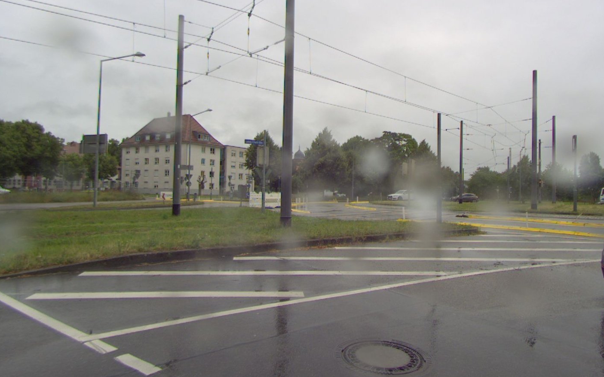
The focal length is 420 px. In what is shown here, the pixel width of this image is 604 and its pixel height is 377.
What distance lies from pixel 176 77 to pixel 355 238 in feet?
41.9

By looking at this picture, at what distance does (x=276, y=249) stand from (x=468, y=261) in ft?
11.8

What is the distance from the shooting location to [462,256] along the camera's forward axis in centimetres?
841

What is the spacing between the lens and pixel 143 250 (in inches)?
288

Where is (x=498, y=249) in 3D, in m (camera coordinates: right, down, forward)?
(4.39, 1.30, 9.32)

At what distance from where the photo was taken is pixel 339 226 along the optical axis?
10899 mm

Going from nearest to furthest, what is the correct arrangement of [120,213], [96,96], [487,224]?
[487,224], [120,213], [96,96]

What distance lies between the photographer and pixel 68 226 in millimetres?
13273

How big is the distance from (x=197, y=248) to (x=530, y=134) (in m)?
25.2

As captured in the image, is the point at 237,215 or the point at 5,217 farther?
the point at 237,215

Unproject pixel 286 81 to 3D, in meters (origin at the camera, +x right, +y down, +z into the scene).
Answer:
(-0.44, -3.06, 12.51)

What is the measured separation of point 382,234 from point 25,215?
44.4ft

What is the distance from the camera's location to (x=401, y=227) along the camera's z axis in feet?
36.8

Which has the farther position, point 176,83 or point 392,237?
point 176,83

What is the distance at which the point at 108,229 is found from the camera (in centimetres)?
1264

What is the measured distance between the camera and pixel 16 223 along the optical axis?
1408cm

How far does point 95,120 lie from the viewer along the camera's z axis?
28.5m

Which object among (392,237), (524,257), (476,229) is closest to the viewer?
(524,257)

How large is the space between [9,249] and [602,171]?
87684 mm

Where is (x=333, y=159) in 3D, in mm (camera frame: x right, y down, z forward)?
(5291, -4632, 71176)

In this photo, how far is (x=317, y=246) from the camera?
9.16 meters

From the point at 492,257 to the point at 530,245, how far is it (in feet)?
7.26

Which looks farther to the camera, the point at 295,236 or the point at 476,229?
the point at 476,229
